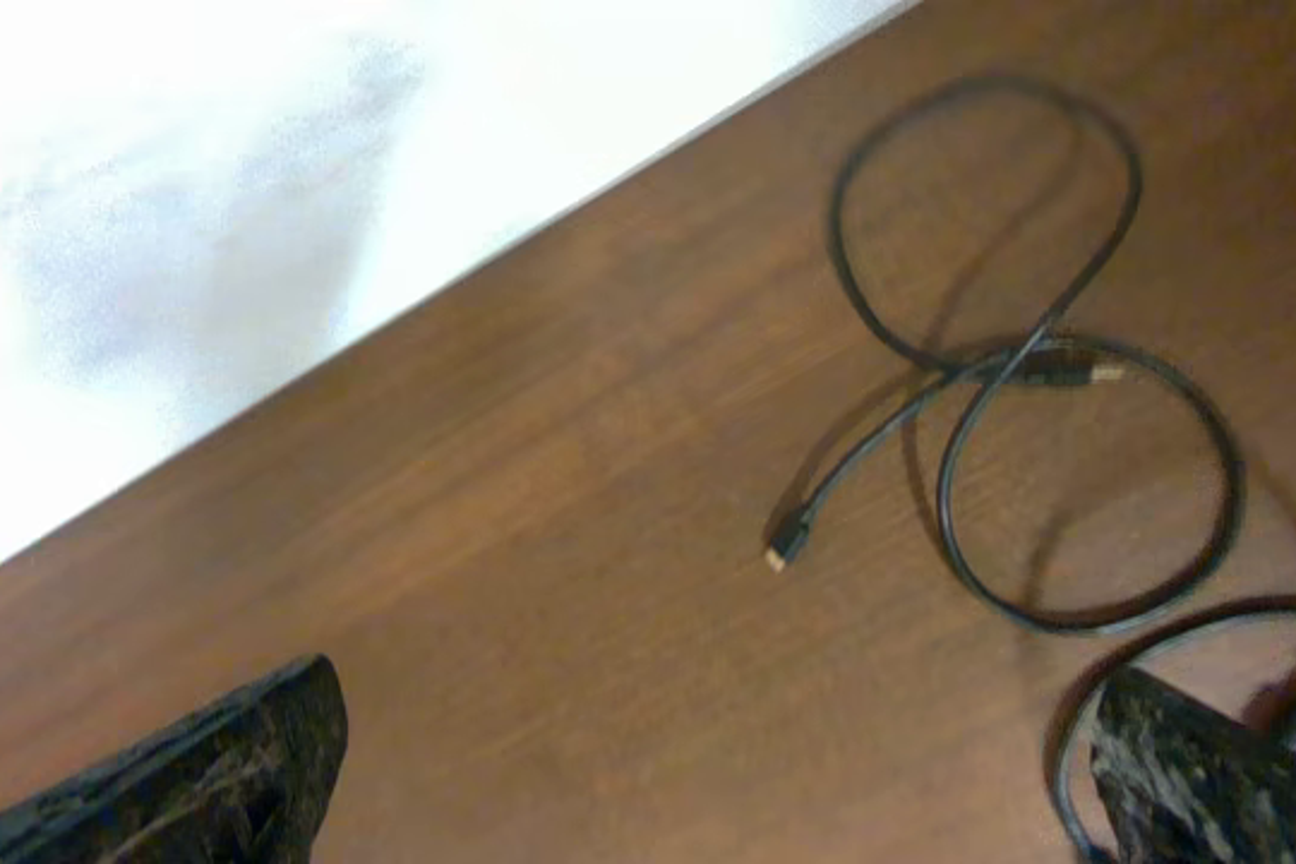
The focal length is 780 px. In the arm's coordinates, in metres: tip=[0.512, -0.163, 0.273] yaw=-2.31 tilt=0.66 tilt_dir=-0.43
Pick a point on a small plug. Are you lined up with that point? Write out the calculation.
Small plug: pixel (788, 538)
Going straight down, the gripper lands at: (864, 618)
Offset right in the picture ≈ -0.034 m
Offset up in the picture ≈ 0.036 m
Picture right, in the arm's axes = (cos(yaw), sin(yaw)) = (cos(-2.31), sin(-2.31)) = (-0.674, -0.739)
Picture up, in the arm's axes = (-sin(yaw), cos(yaw)) = (0.739, -0.674)
Move = offset right × picture right + offset up × picture up = -0.034 × (-0.674, -0.739) + 0.036 × (0.739, -0.674) = (0.050, 0.001) m
Target = tip + move = (0.512, -0.163) + (0.050, 0.001) = (0.562, -0.162) m
Length of the move = √(0.050² + 0.001²) = 0.050 m
Lined up (within 0.02 m)? 0.050 ≥ 0.02, so no
